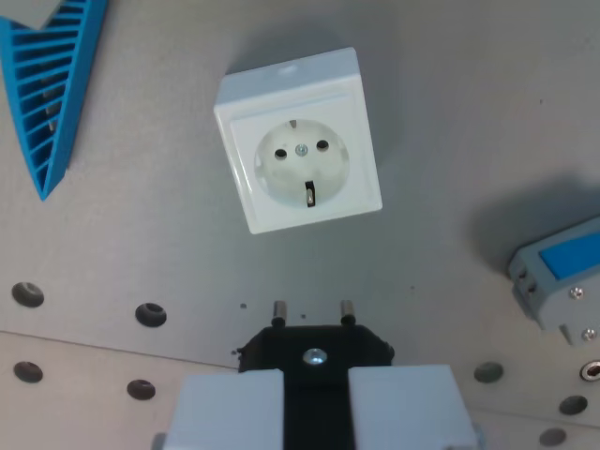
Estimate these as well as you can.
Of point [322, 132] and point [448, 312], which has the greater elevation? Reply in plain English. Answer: The one that's higher is point [322, 132].
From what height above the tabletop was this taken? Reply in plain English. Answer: The lens's height over the tabletop is 272 mm.
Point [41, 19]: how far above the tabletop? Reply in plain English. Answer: Measured up from the tabletop, point [41, 19] is at 39 mm.
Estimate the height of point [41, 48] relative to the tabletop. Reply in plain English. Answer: Measured up from the tabletop, point [41, 48] is at 28 mm.
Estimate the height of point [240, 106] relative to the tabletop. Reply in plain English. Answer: Point [240, 106] is 48 mm above the tabletop.
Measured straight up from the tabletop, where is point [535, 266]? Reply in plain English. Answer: Relative to the tabletop, the height of point [535, 266] is 20 mm.
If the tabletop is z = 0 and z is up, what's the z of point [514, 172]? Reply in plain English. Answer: Relative to the tabletop, the height of point [514, 172] is 0 mm.
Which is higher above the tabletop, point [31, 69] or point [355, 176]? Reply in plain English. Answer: The one that's higher is point [355, 176].
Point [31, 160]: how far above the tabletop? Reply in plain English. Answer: Point [31, 160] is 33 mm above the tabletop.
